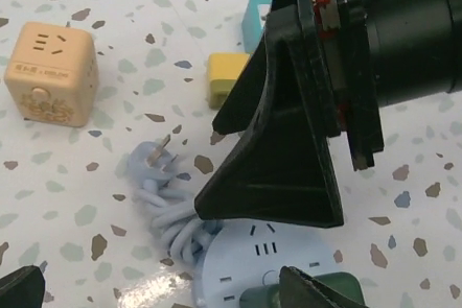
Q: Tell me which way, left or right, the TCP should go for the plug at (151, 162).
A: Left, as far as I can tell.
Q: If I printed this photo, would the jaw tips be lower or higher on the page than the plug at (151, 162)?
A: In the photo, the jaw tips appear lower than the plug at (151, 162).
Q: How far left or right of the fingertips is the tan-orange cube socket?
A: Roughly 0.086m left for the tan-orange cube socket.
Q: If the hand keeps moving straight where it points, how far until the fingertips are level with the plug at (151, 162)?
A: Around 0.157m forward.
